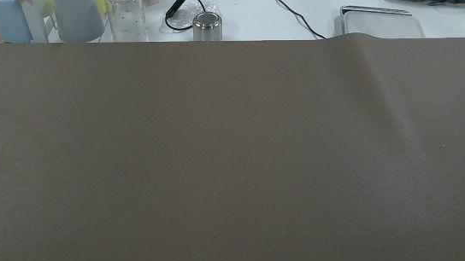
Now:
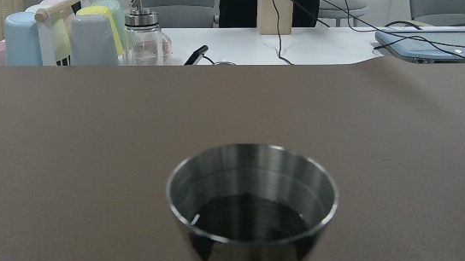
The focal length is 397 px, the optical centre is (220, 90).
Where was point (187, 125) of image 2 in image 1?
[160, 136]
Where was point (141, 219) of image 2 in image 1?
[118, 250]
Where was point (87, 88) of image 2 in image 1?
[74, 80]
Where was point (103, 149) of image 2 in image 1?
[89, 168]
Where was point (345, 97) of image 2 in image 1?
[305, 95]
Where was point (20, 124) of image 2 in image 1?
[18, 134]
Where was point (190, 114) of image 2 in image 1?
[163, 120]
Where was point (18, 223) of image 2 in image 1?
[28, 254]
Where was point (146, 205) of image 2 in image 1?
[122, 234]
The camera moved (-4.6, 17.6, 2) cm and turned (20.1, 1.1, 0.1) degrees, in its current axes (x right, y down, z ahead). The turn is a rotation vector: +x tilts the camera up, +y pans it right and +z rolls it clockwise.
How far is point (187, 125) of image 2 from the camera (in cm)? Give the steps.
Match in image 1: (160, 136)
Lens distortion: small
Without the rotation = (160, 136) rotated by (-20.1, -1.1, -0.1) degrees = (145, 290)
Shift in y = 290 - 125 = 165 px
Pixels from centre = 290 - 90 = 200 px
Depth = (focal length × move down - pixels from centre × move ahead) / shift = (397 × 17.6 - 200 × 2) / 165 = (6987.2 - 400) / 165 = 6587.2 / 165 = 39.9 cm
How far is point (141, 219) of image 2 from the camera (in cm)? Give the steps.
Match in image 1: (118, 250)
Lens distortion: small
Without the rotation = (118, 250) rotated by (-20.1, -1.1, -0.1) degrees = (84, 450)
Shift in y = 450 - 219 = 231 px
Pixels from centre = 450 - 90 = 360 px
Depth = (focal length × move down - pixels from centre × move ahead) / shift = (397 × 17.6 - 360 × 2) / 231 = (6987.2 - 720) / 231 = 6267.2 / 231 = 27.1 cm
